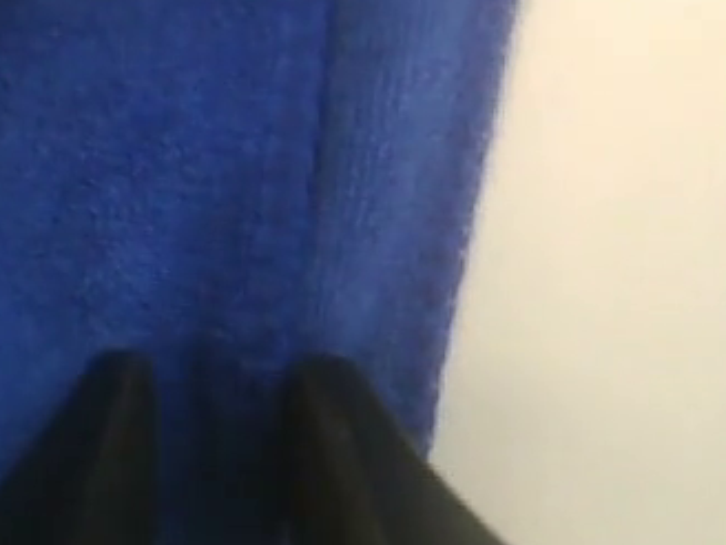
**Question:** Align with the stitched hem at (313, 109): left or right?
**Answer:** right

**Question:** Going 0.95 inches along the direction the fingers point: short of the stitched hem at (313, 109) still?
**Answer:** no

